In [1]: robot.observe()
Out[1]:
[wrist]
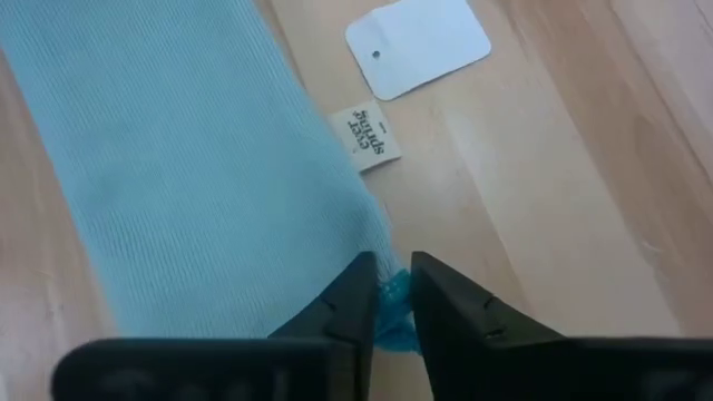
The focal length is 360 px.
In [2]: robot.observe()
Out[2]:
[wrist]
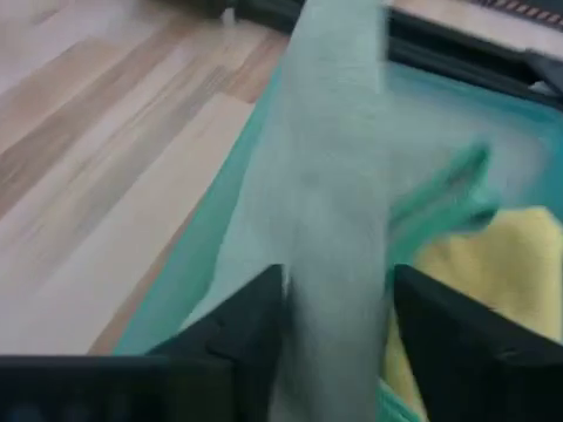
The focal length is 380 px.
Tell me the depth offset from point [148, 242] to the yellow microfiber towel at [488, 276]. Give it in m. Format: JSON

{"answer_m": -0.056}

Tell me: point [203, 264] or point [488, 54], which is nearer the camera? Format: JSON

{"answer": "point [203, 264]"}

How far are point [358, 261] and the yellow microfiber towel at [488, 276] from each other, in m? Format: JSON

{"answer_m": 0.092}

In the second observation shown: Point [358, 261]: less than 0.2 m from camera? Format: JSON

{"answer": true}

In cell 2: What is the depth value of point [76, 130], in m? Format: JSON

{"answer_m": 0.274}

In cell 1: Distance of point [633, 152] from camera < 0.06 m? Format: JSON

{"answer": false}

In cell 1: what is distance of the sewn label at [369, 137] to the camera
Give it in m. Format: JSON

{"answer_m": 0.133}

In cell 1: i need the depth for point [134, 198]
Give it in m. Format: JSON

{"answer_m": 0.130}

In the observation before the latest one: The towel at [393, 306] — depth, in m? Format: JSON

{"answer_m": 0.106}

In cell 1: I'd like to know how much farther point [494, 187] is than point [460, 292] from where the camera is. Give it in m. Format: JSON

{"answer_m": 0.052}

